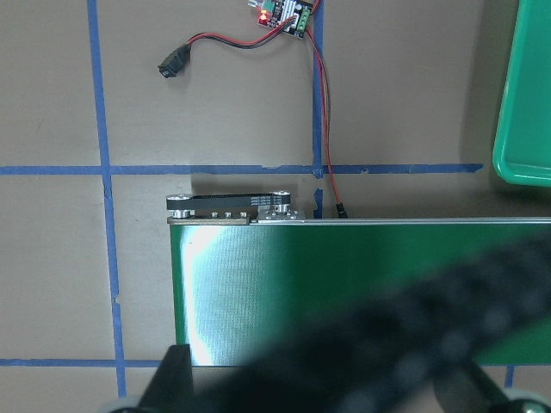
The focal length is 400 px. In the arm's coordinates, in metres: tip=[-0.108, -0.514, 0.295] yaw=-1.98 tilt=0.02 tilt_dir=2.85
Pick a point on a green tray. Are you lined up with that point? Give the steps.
Green tray: at (523, 139)
Spot straight below the gripper: (291, 236)
Error right in the picture ≈ 0.259 m
Error up in the picture ≈ 0.089 m
Picture right, in the arm's axes = (cos(yaw), sin(yaw)) = (cos(-1.98), sin(-1.98)) = (-0.398, -0.917)
Picture up, in the arm's axes = (-sin(yaw), cos(yaw)) = (0.917, -0.398)
Move = error right * picture right + error up * picture up = 0.259 * (-0.398, -0.917) + 0.089 * (0.917, -0.398) = (-0.021, -0.273) m
Goal = tip + move = (-0.108, -0.514) + (-0.021, -0.273) = (-0.129, -0.787) m
Length of the move = sqrt((-0.021)^2 + (-0.273)^2) = 0.274 m
Lined up (within 0.02 m)? 0.274 >= 0.02, so no
